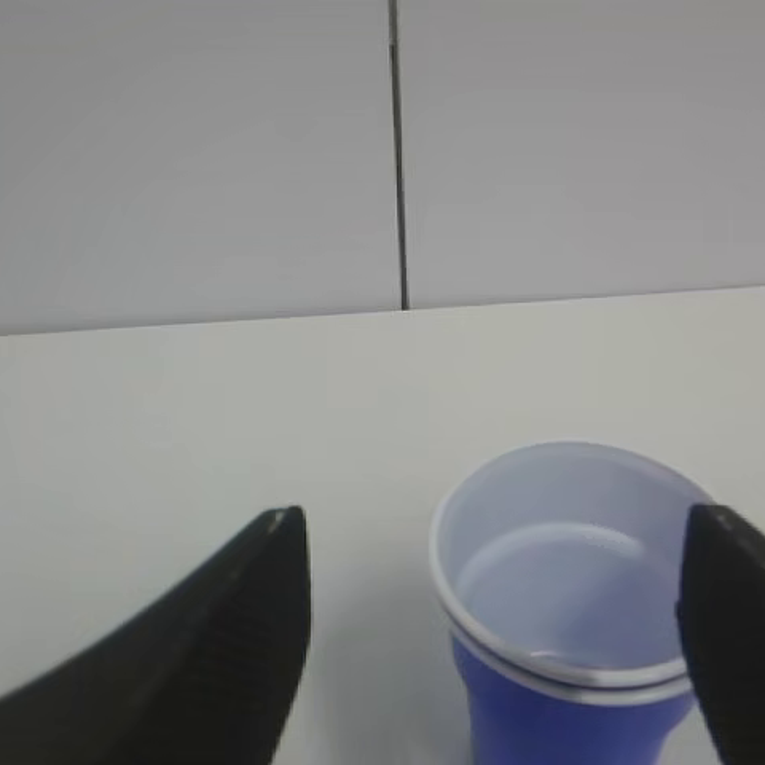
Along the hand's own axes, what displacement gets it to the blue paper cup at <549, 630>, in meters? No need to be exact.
right 0.02 m, down 0.07 m, forward 0.07 m
